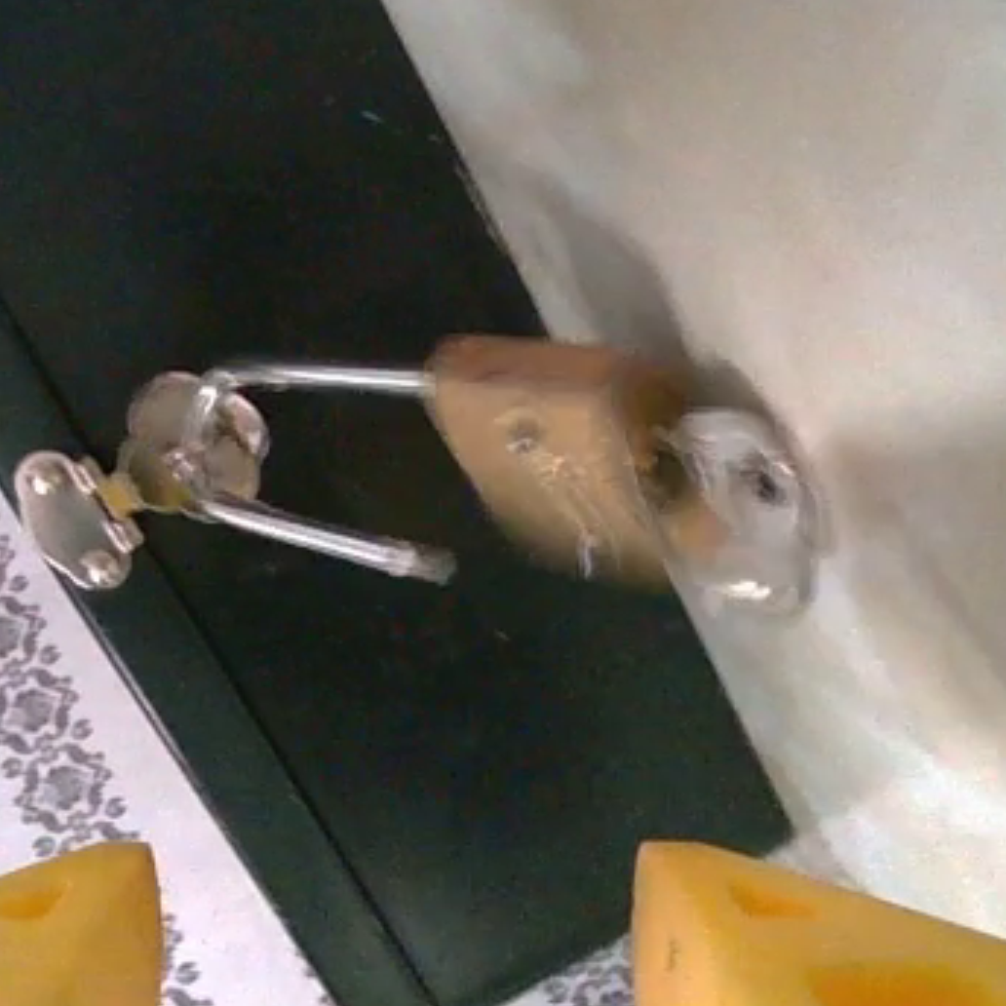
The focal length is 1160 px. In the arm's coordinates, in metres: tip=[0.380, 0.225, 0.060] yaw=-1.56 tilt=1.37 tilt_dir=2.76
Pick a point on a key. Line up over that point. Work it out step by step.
Key: pixel (741, 519)
Spot straight below the gripper: (933, 609)
Gap right in the picture ≈ -0.009 m
Gap up in the picture ≈ -0.022 m (measured in the arm's xy plane; from this camera angle, the point appears above the landing spot)
Picture right, in the arm's axes = (cos(yaw), sin(yaw)) = (cos(-1.56), sin(-1.56)) = (0.011, -1.000)
Picture up, in the arm's axes = (-sin(yaw), cos(yaw)) = (1.000, 0.011)
Move = gap right · picture right + gap up · picture up = -0.009 · (0.011, -1.000) + (-0.022) · (1.000, 0.011) = (-0.022, 0.009) m
Goal = tip + move = (0.380, 0.225) + (-0.022, 0.009) = (0.358, 0.234) m
Length of the move = √((-0.022)² + 0.009²) = 0.024 m
Lined up before moving (within 0.02 m)? 0.024 ≥ 0.02, so no
